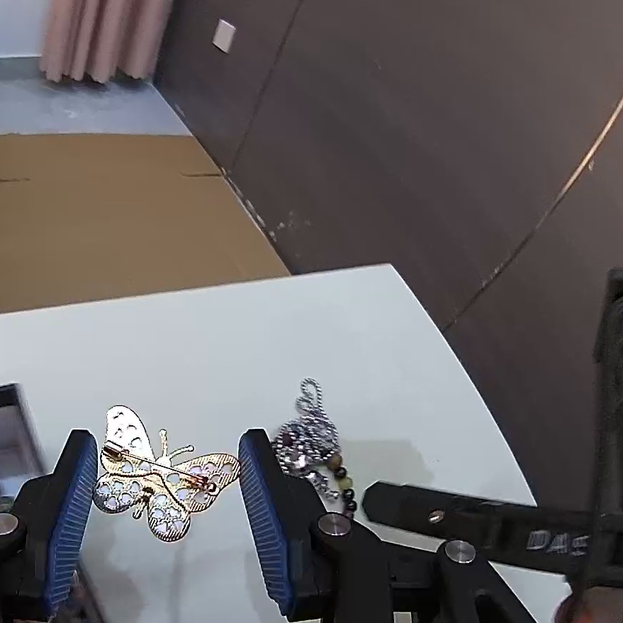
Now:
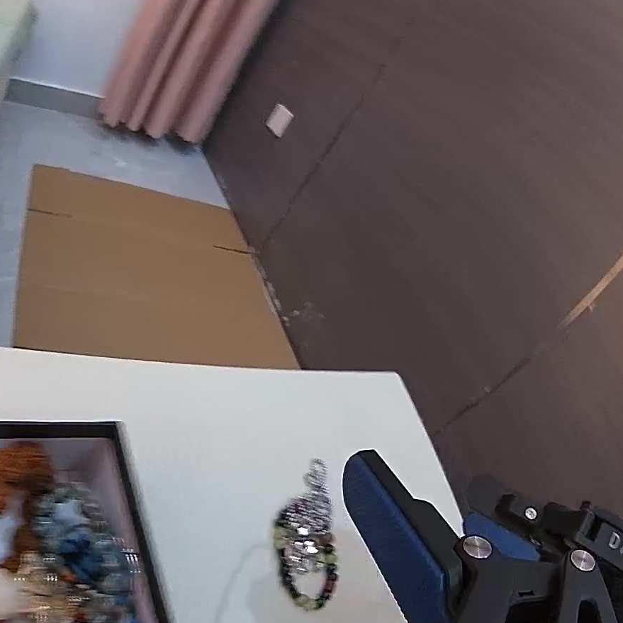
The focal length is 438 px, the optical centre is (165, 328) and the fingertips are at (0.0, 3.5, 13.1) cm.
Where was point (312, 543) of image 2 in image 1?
[314, 474]
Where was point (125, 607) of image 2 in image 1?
[74, 610]
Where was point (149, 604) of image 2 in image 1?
[92, 609]
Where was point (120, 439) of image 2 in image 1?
[20, 403]
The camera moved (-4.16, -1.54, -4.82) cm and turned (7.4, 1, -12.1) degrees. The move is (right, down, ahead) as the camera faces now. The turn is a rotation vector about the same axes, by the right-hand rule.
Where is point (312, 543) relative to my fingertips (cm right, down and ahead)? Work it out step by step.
Same point in image 1: (314, 474)
Lens distortion: too large to triangulate
Estimated depth ≈ 25.9 cm
Right of the camera ≈ 10.0 cm
Down from the camera ≈ 14.6 cm
Offset = (right, down, depth) − fingertips = (10.0, 14.6, 25.9) − (0.0, 3.5, 13.1) = (10.0, 11.1, 12.8) cm
Between the fingers? no
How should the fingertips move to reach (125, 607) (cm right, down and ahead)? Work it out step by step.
Same point in image 1: (74, 610)
Lens distortion: too large to triangulate
Estimated depth ≈ 16.7 cm
Right of the camera ≈ -1.8 cm
Down from the camera ≈ 12.5 cm
Offset = (right, down, depth) − fingertips = (-1.8, 12.5, 16.7) − (0.0, 3.5, 13.1) = (-1.8, 9.0, 3.6) cm
Between the fingers? no
